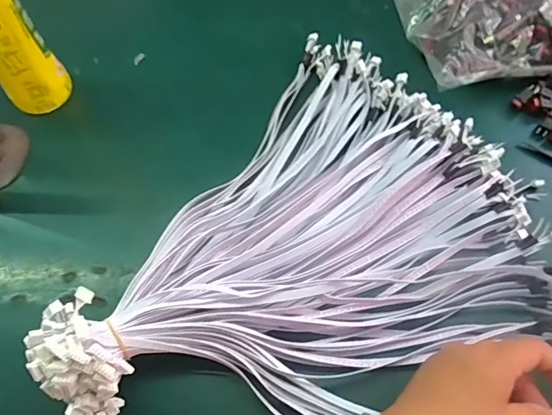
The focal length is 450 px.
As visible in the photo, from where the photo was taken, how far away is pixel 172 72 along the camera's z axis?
518mm

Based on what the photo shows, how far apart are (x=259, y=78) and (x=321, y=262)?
0.221 meters

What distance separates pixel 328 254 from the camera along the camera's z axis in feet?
1.262

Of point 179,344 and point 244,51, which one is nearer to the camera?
point 179,344

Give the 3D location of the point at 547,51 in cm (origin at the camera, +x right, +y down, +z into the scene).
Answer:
(25.5, -14.4, 43.4)

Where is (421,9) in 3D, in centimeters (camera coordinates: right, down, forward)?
(15.7, -21.0, 50.3)

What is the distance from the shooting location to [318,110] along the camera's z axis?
455 millimetres

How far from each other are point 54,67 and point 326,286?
0.363 meters

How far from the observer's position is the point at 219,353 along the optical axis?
337 mm

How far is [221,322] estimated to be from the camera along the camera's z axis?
341mm

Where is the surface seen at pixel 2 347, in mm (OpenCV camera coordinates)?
(-238, 123, 383)

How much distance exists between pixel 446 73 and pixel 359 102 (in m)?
0.083

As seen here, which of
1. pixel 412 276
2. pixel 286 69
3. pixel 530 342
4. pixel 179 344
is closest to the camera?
pixel 530 342

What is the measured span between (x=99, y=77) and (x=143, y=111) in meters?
0.070

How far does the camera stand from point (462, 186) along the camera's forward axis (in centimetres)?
40.1

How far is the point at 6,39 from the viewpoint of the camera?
17.00 inches

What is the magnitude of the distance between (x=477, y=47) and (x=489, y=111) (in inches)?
2.42

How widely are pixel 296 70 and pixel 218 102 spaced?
0.089 metres

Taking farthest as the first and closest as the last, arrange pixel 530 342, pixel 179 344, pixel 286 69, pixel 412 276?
pixel 286 69
pixel 412 276
pixel 179 344
pixel 530 342

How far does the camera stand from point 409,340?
1.156 feet

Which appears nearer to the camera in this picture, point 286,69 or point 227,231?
point 227,231

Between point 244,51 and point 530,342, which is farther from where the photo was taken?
point 244,51

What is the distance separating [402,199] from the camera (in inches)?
15.38
